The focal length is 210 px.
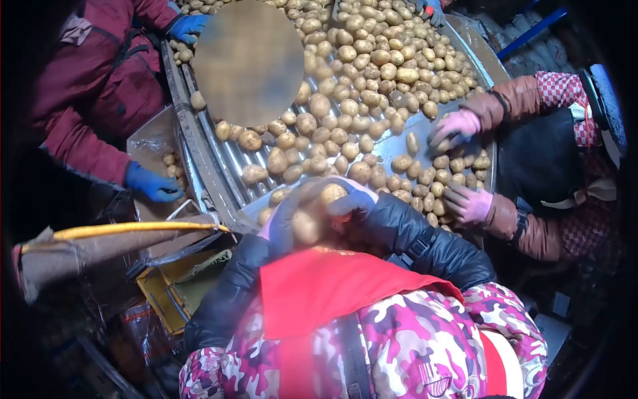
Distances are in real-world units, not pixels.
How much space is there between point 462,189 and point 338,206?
35.5 cm

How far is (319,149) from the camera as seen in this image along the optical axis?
46.5 centimetres

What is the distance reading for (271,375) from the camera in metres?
0.12

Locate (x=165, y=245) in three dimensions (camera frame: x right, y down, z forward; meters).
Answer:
(-0.495, 0.130, 0.492)

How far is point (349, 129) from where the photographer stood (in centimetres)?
49.7

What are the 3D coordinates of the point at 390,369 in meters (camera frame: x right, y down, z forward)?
(0.050, 0.123, 0.108)

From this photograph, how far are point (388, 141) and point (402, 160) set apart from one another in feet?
0.24

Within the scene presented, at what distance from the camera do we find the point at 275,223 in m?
0.37

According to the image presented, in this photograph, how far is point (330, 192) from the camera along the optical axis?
1.099 ft

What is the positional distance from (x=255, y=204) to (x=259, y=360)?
402 millimetres

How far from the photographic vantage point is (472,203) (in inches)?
16.18

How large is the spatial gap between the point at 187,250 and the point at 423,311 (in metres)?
0.55

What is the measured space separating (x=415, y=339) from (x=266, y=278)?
19.5 cm

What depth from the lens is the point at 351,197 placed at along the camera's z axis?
32.7cm

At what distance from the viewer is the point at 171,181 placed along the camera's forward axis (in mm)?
433

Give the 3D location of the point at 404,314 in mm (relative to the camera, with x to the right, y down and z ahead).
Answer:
(70, 95, 148)

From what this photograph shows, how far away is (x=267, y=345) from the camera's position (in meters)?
0.15

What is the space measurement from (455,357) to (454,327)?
3.3cm
